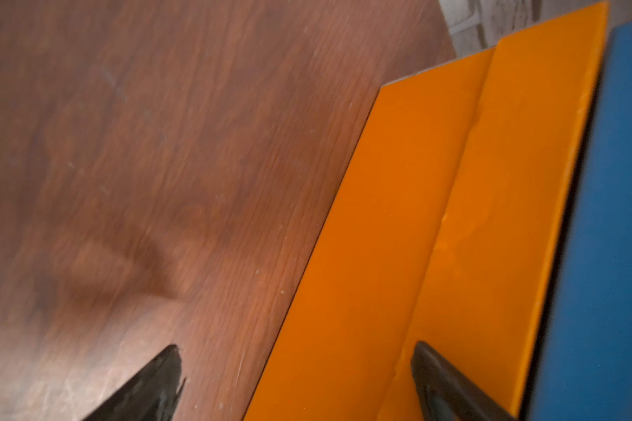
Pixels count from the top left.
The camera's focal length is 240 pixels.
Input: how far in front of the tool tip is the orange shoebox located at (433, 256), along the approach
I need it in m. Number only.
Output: 0.029
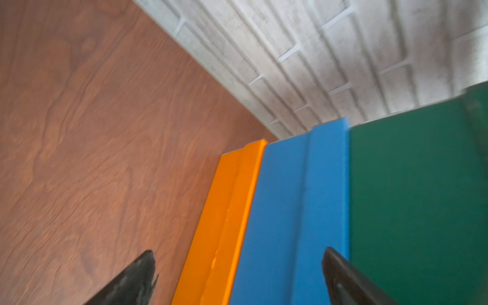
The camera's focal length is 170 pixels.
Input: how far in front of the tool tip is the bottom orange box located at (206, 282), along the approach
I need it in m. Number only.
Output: 0.068
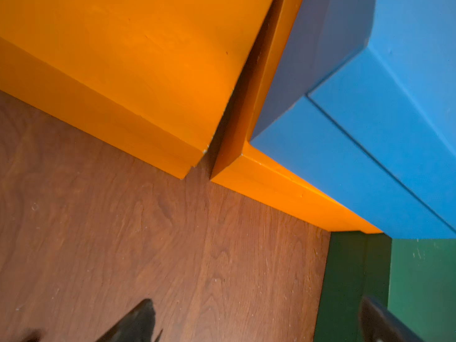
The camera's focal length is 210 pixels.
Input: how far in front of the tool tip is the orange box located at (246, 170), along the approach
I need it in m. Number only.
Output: 0.155
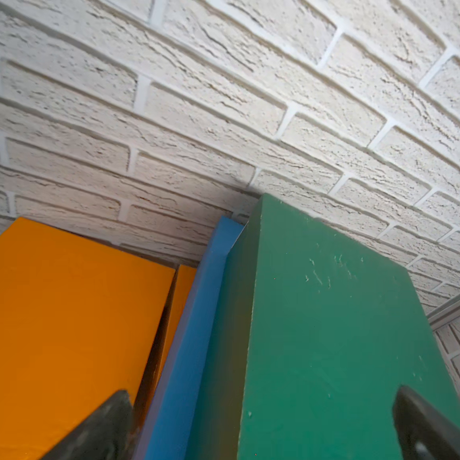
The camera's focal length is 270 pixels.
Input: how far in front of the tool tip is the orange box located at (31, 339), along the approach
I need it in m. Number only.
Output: 0.186
